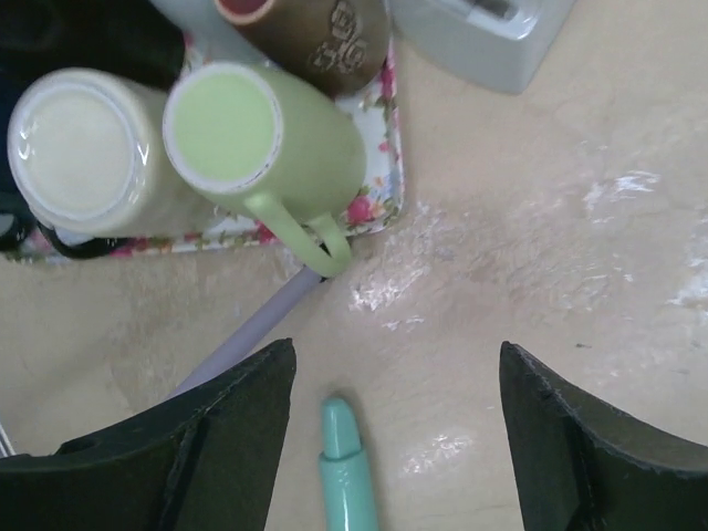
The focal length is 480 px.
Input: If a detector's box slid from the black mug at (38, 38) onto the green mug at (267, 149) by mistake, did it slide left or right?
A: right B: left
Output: A: right
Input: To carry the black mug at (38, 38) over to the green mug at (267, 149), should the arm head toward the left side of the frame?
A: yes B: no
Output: B: no
